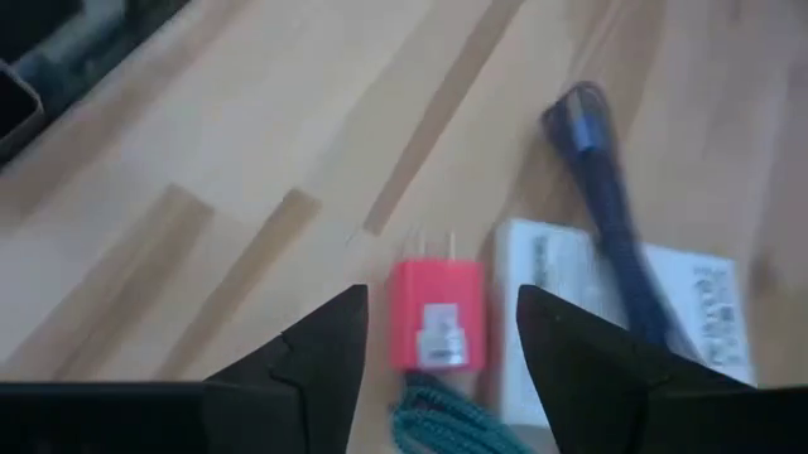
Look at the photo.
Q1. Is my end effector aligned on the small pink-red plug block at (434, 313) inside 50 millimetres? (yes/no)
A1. yes

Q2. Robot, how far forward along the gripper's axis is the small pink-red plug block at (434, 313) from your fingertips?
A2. about 1.1 inches

